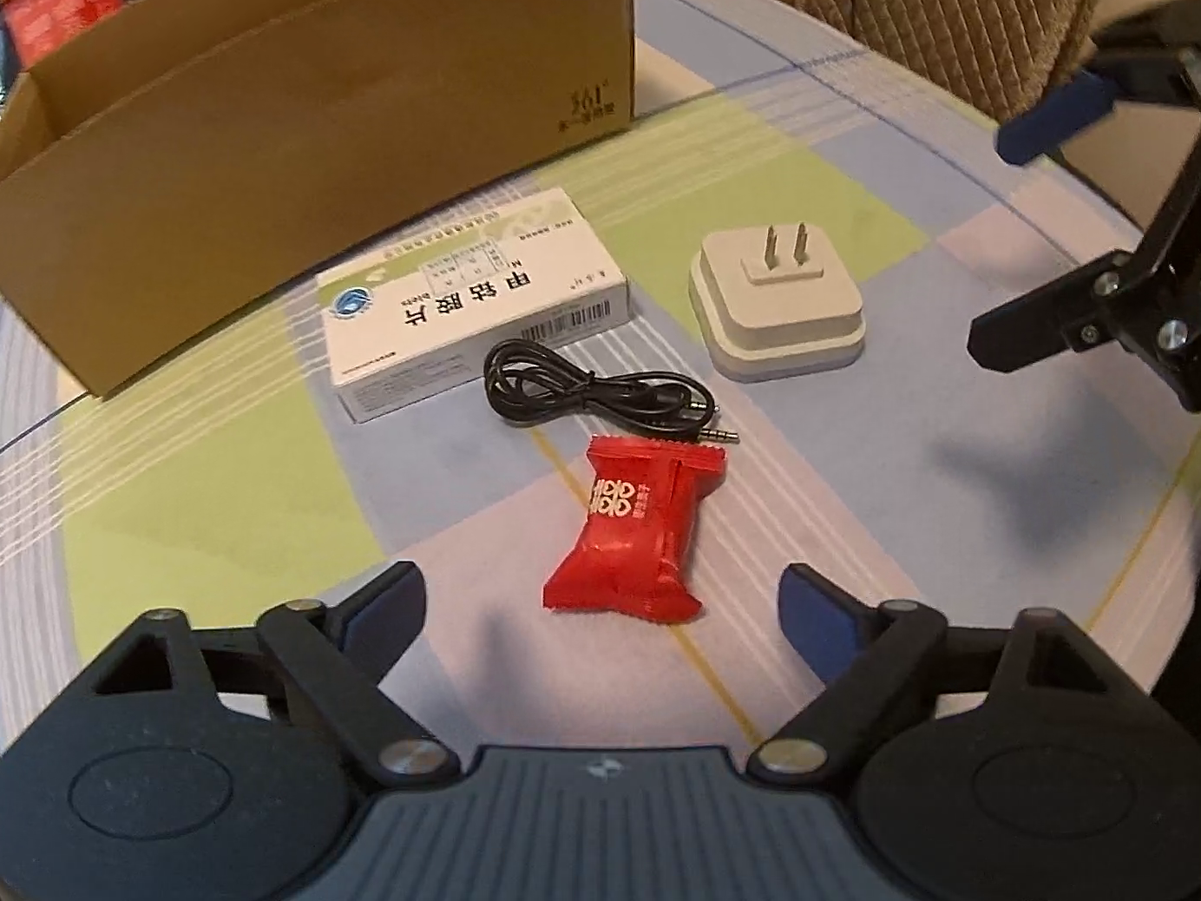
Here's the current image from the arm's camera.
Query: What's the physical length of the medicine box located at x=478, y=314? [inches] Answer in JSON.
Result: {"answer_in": 4.7}
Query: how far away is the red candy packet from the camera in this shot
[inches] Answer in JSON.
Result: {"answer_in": 7.5}
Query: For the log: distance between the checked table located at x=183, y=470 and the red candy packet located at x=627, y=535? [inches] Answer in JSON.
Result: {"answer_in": 7.6}
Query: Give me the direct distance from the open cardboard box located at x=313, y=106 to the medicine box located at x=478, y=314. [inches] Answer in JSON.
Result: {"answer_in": 4.6}
